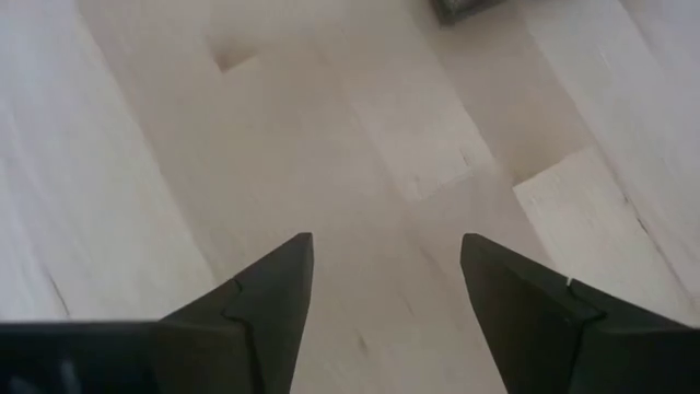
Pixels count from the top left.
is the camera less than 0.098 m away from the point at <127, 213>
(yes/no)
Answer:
no
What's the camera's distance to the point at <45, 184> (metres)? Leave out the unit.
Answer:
0.157
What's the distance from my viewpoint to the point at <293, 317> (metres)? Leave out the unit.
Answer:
0.091
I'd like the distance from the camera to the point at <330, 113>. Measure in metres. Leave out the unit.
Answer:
0.161
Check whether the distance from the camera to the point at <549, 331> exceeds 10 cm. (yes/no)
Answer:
no
